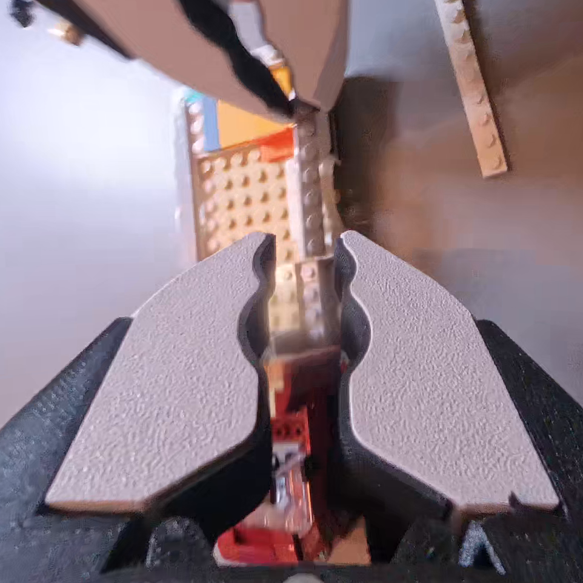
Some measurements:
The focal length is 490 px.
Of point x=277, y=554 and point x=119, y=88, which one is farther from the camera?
Point x=119, y=88.
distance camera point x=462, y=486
About 2.6 inches.
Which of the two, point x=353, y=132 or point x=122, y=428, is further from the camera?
Point x=353, y=132.
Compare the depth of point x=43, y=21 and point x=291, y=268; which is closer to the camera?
Point x=291, y=268.
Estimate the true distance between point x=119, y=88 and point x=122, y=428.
About 9.0 inches.
